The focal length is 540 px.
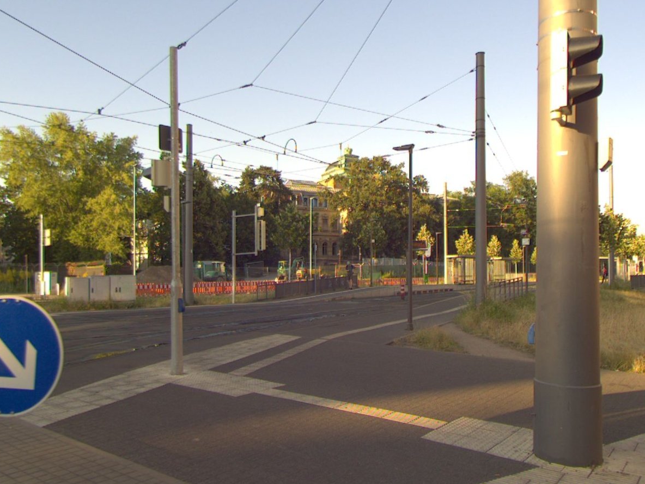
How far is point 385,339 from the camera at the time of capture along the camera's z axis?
10.7 m

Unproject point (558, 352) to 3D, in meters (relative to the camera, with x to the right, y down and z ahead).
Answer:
(1.82, 0.82, 4.13)

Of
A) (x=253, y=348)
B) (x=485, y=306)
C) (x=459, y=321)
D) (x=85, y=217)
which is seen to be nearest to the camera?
(x=253, y=348)

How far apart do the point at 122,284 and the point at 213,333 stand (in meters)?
13.6

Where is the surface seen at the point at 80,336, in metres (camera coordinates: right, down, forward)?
(-5.25, 1.96, 11.51)

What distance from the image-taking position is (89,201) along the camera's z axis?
6425 cm

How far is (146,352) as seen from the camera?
908cm

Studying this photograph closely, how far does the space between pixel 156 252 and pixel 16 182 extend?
20.3 meters

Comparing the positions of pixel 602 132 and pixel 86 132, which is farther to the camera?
pixel 86 132

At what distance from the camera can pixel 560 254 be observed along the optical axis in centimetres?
421

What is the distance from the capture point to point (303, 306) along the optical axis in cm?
2044

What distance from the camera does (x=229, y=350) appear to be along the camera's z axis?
360 inches

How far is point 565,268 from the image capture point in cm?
415

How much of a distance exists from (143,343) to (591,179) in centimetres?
860

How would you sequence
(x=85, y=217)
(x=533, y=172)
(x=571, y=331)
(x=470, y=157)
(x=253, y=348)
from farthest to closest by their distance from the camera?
(x=85, y=217) → (x=470, y=157) → (x=253, y=348) → (x=533, y=172) → (x=571, y=331)

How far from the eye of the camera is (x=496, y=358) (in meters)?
8.65

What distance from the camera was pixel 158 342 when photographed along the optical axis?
1052cm

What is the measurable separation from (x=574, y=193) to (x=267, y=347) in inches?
256

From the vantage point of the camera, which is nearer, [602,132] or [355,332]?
[602,132]

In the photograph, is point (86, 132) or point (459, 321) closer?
point (459, 321)

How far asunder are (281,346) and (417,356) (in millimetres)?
2494

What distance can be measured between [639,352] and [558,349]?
5.73 meters

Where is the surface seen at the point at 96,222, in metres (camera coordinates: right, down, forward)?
(-27.86, -2.32, 65.96)
